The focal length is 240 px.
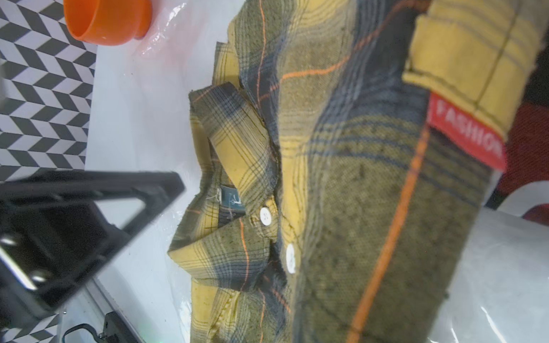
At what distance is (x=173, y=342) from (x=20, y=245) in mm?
237

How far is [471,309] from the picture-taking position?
0.122 metres

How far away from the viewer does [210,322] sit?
8.01 inches

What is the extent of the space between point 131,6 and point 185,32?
0.231 feet

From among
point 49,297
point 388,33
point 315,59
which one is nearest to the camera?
point 388,33

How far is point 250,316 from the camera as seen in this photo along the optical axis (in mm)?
180

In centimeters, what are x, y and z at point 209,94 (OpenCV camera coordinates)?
(-4.7, -5.3, 18.7)

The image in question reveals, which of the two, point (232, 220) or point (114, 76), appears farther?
point (114, 76)

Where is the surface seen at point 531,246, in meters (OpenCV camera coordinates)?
(0.133, 0.036, 0.108)

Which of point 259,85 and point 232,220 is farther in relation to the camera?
point 232,220

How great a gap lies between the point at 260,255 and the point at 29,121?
0.532 metres

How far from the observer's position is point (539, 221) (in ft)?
0.340

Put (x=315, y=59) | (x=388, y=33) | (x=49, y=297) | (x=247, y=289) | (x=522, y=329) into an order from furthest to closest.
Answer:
(x=247, y=289), (x=49, y=297), (x=522, y=329), (x=315, y=59), (x=388, y=33)

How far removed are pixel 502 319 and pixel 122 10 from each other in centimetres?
41.4

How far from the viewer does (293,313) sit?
0.064 metres

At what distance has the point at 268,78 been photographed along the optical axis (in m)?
0.145

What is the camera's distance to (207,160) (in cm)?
20.1

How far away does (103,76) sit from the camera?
435 millimetres

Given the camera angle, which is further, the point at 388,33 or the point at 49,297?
the point at 49,297

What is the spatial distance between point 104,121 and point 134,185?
1.087 feet

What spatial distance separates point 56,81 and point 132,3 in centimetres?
28.3

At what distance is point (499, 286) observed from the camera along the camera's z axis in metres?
0.115

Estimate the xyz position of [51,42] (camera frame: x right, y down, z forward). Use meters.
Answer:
(-0.368, -0.200, 0.455)
